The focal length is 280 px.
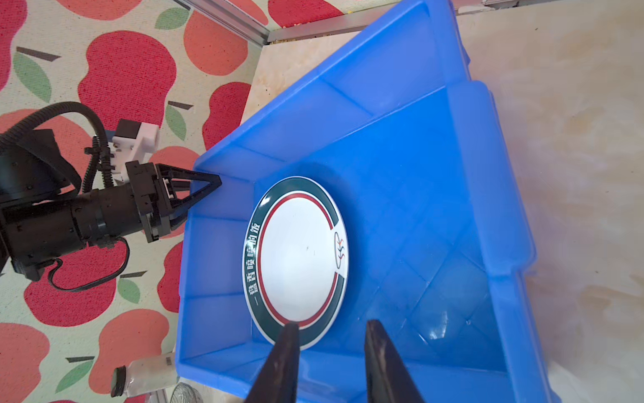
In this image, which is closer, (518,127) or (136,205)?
(518,127)

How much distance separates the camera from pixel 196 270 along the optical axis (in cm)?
37.5

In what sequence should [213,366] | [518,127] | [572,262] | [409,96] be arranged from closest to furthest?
[572,262], [518,127], [409,96], [213,366]

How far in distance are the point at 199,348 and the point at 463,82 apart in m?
0.386

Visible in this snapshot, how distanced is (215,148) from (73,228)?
0.163 meters

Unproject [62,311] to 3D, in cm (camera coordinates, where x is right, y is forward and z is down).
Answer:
(-47.9, 55.5, 18.7)

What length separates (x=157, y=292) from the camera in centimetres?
65.3

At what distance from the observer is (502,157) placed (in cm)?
13.2

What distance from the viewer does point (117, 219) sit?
1.067 feet

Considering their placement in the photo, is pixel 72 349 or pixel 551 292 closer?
pixel 551 292

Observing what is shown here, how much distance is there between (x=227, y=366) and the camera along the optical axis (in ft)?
1.013

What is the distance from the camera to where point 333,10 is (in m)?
0.415

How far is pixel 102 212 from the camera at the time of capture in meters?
0.319

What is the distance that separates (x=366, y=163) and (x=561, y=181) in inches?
6.51

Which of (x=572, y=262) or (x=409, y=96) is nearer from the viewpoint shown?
(x=572, y=262)

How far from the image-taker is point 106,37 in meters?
0.463

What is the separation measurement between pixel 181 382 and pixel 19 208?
43.4cm

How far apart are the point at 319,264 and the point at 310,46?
1.032ft

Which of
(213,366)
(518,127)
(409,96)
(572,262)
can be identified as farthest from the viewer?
(213,366)

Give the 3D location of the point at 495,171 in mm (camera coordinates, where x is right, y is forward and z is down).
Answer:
(84, 132, -14)

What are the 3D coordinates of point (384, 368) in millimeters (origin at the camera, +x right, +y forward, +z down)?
(16, 74, 39)

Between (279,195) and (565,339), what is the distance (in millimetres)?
300

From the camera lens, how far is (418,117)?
26.5cm
